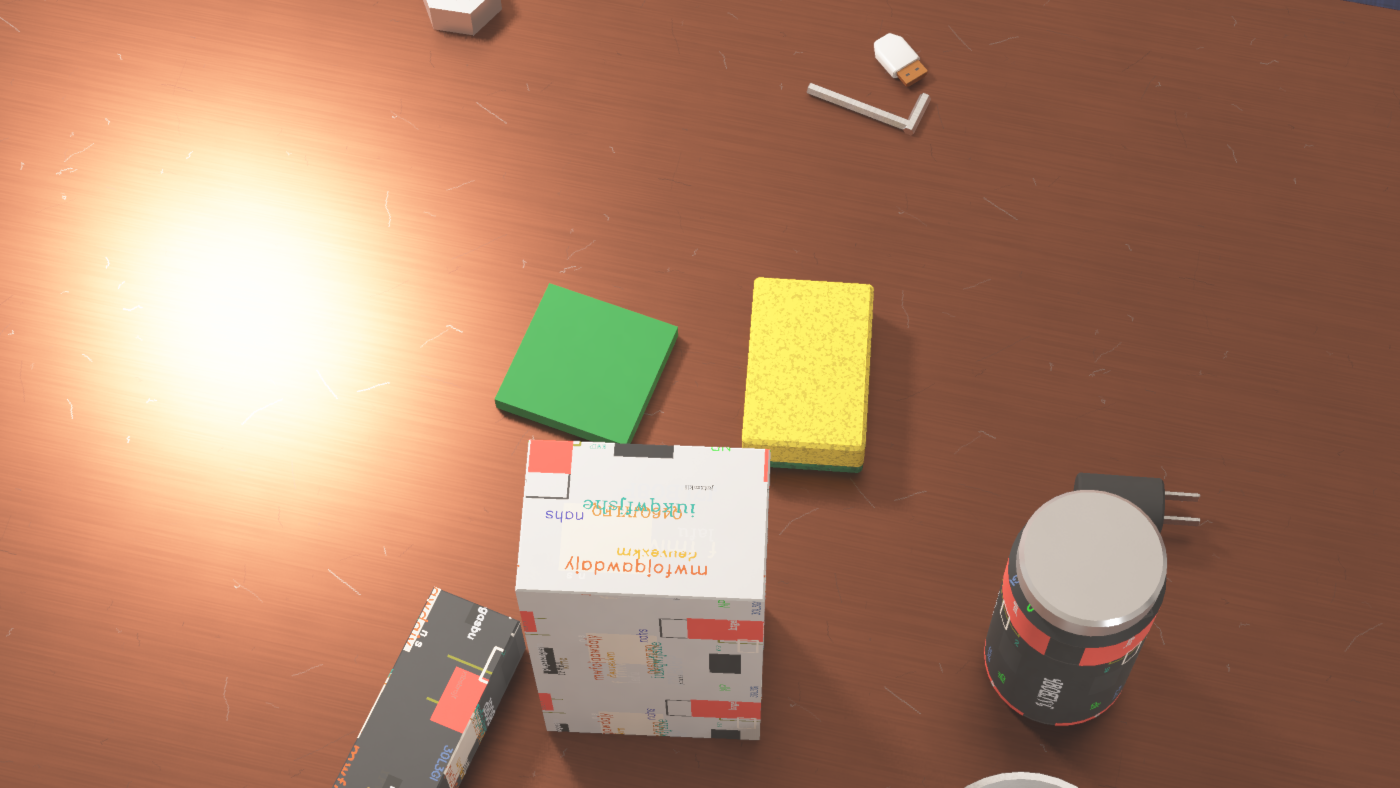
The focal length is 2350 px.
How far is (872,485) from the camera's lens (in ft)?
3.746

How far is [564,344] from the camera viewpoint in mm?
1167

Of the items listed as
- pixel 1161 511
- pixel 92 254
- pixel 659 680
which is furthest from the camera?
pixel 92 254

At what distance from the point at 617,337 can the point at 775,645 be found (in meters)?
0.176

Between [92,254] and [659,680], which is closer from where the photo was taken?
[659,680]

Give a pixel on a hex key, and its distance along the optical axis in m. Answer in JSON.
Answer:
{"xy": [873, 111], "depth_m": 1.229}

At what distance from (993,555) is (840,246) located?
18.3 cm

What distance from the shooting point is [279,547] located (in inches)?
44.54

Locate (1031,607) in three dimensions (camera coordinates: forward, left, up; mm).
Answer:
(992, -140, -90)

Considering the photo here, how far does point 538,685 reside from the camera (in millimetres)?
1031

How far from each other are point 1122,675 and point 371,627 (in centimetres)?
35.0

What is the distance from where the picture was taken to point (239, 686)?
3.611 ft

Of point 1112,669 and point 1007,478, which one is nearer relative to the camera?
point 1112,669

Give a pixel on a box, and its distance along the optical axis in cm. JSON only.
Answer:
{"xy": [645, 586], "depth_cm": 92.8}

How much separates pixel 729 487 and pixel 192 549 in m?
0.318

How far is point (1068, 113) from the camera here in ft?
4.048

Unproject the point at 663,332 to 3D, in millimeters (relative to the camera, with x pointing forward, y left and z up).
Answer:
(1169, 18, 31)

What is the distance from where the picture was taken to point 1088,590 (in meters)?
0.977

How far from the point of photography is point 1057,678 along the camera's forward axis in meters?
1.027
